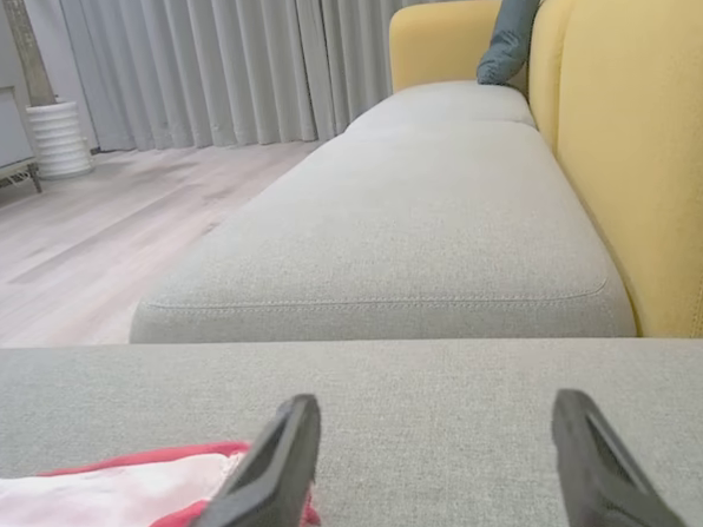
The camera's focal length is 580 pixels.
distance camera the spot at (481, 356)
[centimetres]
39.2 centimetres
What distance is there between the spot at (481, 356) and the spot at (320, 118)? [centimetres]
365.5 centimetres
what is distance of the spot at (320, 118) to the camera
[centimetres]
390.9 centimetres
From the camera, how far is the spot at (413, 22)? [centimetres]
276.1 centimetres
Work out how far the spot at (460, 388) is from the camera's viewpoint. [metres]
0.340 metres
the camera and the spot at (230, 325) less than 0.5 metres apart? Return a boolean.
false
